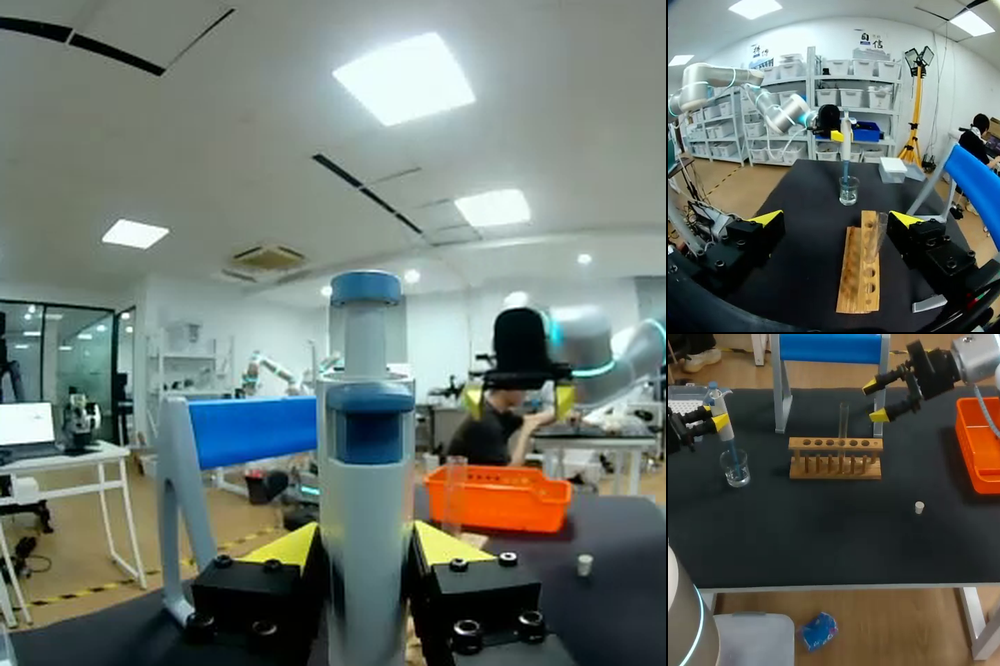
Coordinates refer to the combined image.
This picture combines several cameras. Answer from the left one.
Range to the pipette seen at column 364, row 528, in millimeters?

around 74 mm

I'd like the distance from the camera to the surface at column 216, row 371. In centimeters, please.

around 517 cm

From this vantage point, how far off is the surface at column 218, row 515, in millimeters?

around 2655 mm

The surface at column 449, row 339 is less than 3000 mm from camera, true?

no

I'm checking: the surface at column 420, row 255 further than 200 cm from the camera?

yes

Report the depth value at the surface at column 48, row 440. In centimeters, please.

around 146 cm

